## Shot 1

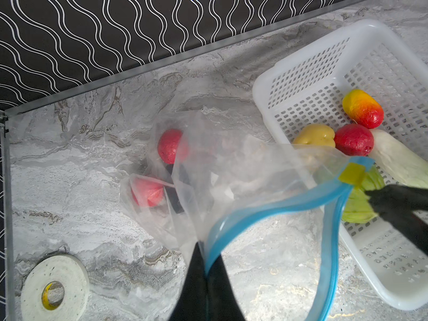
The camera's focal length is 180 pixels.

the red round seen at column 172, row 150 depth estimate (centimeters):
32.7
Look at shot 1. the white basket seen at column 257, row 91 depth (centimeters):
28.6
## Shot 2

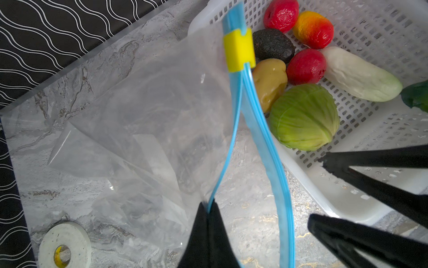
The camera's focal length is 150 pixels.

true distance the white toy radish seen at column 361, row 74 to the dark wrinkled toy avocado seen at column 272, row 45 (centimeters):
14.9
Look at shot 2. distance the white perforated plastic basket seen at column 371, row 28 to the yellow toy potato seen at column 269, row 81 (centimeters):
17.5
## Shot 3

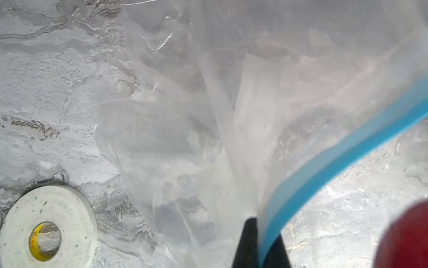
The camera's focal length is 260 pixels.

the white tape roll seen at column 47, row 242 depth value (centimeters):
39.8
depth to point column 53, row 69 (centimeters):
40.0
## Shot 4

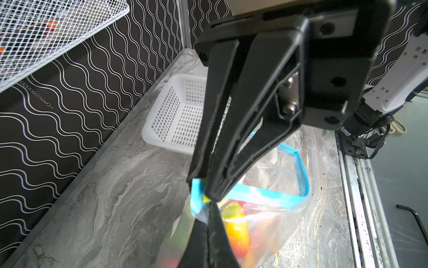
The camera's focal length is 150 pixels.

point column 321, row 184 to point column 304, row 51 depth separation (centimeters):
35.8
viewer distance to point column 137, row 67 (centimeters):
57.2
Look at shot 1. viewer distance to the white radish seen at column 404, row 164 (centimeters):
31.5
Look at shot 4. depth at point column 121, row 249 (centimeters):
33.9
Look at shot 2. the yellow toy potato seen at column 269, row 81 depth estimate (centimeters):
25.6
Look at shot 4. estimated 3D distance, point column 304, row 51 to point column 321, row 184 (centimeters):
49.1
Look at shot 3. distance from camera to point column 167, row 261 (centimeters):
35.9
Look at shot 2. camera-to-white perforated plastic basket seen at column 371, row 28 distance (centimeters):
24.0
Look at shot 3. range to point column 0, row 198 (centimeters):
41.7
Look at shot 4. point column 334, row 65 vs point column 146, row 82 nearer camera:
point column 334, row 65
